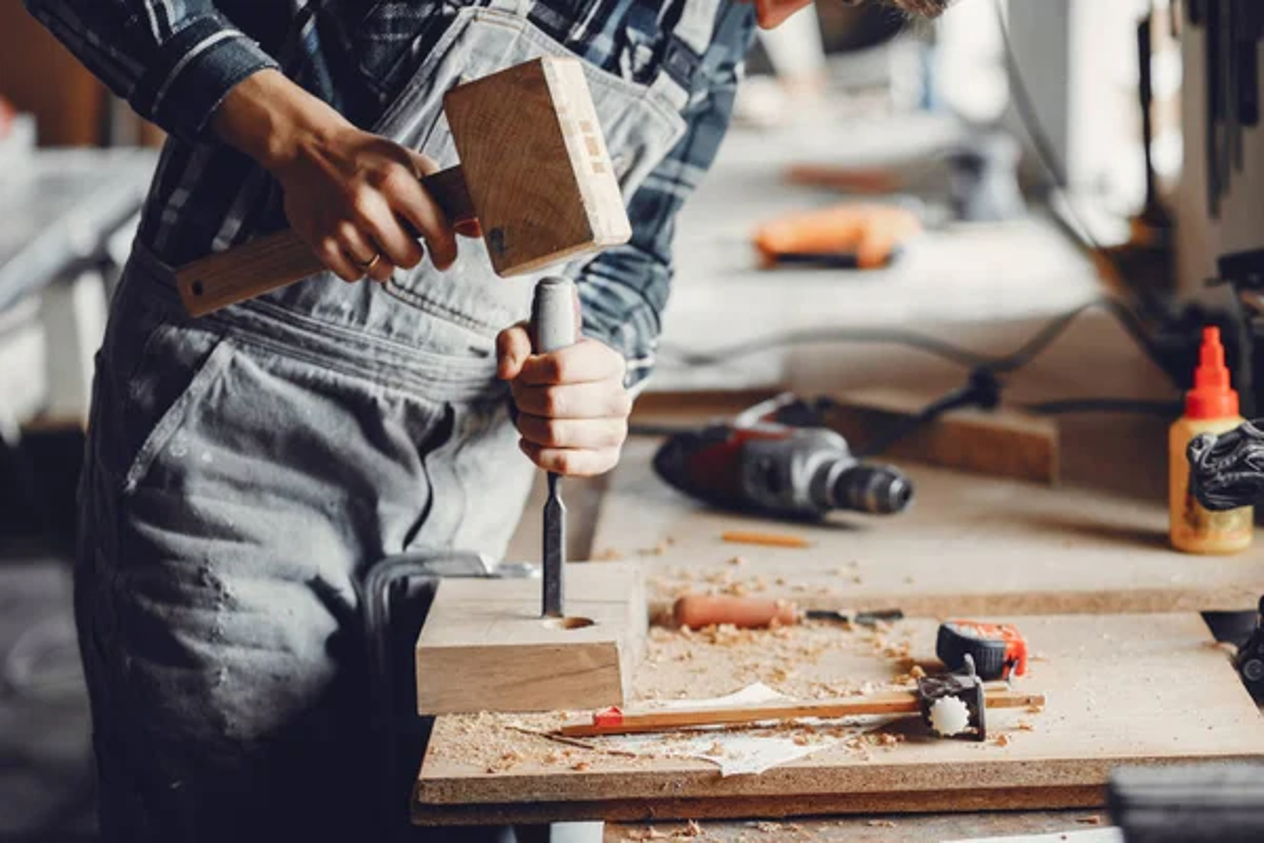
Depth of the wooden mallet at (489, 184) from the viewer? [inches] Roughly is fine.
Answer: 67
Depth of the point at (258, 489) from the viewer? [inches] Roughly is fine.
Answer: 77
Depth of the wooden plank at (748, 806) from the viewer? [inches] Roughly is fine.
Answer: 67
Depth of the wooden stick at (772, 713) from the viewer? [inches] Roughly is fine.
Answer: 68
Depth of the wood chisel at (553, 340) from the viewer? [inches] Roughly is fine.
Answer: 71
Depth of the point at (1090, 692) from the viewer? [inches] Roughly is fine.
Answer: 70
